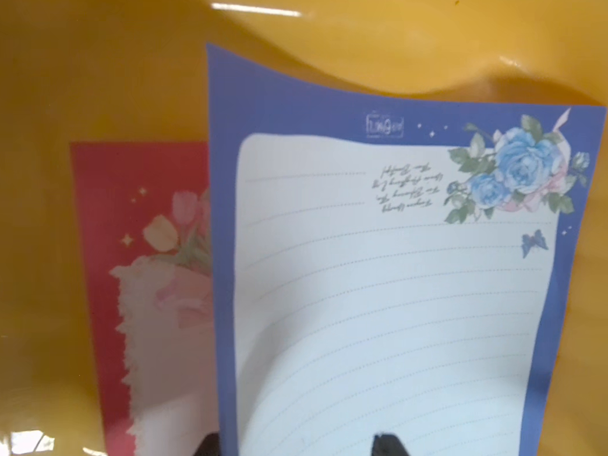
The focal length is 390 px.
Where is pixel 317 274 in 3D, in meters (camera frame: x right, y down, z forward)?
(0.004, 0.014, 0.123)

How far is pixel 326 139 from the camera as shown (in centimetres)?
11.5

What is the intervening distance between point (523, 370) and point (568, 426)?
0.026m

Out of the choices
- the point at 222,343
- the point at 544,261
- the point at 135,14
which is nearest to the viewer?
the point at 135,14

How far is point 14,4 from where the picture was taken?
3.24 inches

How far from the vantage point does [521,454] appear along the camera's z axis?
0.166 metres

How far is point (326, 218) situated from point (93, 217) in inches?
2.52

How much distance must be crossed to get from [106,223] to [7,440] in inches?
2.22

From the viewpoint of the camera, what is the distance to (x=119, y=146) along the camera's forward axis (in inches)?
3.85

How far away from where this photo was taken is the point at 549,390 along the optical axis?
159mm

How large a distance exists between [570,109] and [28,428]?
0.182 m

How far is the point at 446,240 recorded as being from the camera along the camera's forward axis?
0.138 m

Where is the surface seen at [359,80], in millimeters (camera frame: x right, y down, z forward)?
(17, -41, 118)

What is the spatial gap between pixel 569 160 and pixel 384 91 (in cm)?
7.0

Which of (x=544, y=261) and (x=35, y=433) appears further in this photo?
(x=544, y=261)

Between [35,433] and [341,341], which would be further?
[341,341]

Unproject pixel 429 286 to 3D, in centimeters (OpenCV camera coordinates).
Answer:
(4.5, 2.0, 14.0)

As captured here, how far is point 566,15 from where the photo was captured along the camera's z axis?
113 millimetres

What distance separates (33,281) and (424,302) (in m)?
0.119

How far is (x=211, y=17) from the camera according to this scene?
0.099 m

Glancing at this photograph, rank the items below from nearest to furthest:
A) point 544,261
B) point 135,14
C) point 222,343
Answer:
point 135,14, point 222,343, point 544,261

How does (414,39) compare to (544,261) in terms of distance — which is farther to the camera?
(544,261)

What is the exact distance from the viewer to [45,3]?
0.278 ft
